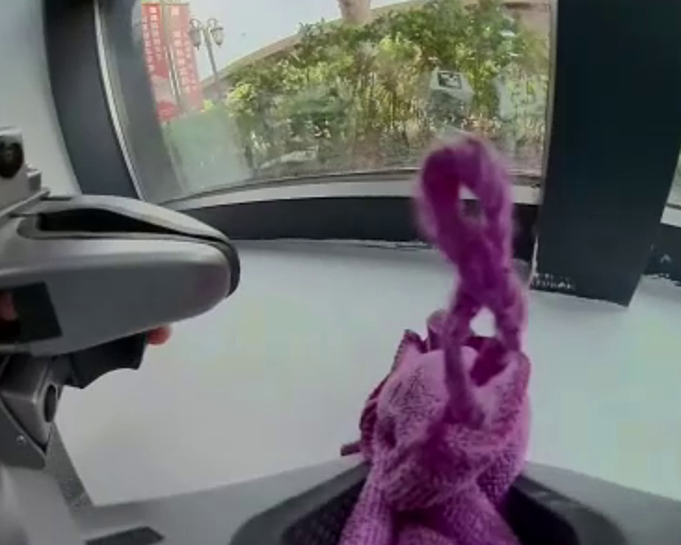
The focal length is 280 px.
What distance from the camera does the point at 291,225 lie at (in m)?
0.339

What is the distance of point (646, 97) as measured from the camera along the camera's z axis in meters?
0.077

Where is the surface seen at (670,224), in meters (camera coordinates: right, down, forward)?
(0.230, -0.047, 0.113)

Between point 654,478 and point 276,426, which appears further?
point 276,426

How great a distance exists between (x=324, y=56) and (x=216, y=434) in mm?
389

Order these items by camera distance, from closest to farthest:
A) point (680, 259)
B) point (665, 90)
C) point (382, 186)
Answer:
1. point (665, 90)
2. point (680, 259)
3. point (382, 186)

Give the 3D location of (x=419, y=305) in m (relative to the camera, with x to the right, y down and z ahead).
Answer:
(0.054, 0.023, 0.190)

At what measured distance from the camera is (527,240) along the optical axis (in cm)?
19.3

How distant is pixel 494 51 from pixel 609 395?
30.3cm

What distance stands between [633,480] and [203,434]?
0.227 meters

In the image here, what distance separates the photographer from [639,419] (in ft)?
0.231

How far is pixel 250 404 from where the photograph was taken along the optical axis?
16.6 cm

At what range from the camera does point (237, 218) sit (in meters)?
0.390

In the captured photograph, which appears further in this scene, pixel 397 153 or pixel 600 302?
pixel 397 153

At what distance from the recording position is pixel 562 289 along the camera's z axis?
15.2 centimetres

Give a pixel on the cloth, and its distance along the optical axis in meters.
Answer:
(445, 495), 0.053 meters

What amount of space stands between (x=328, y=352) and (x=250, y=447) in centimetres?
7.2

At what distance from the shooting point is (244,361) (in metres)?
0.199
